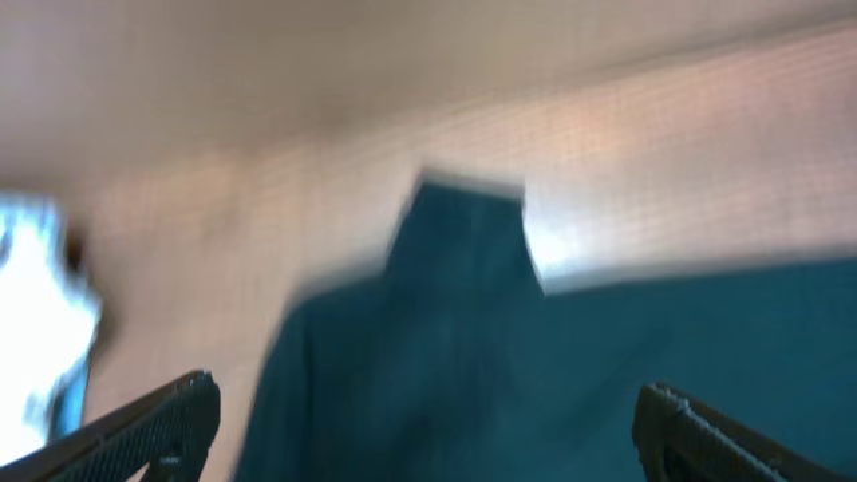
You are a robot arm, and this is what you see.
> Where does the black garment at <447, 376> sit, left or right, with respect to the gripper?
right
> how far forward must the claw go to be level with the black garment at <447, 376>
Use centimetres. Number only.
17.9
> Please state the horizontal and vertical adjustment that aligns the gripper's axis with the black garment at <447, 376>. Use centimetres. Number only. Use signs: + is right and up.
[1.4, -16.3]
